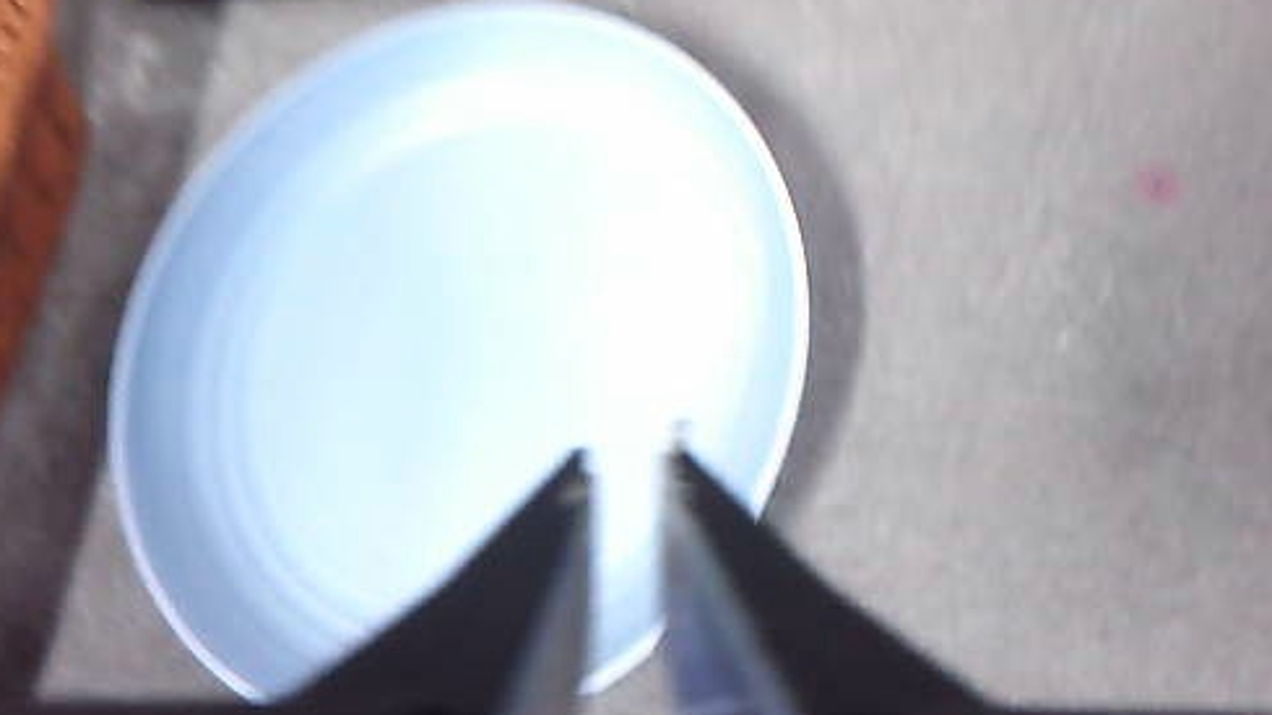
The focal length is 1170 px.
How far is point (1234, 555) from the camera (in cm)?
25.7
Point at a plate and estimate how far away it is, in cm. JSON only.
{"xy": [495, 243], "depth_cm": 34.5}
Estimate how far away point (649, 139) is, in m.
0.341
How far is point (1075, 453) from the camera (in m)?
0.274
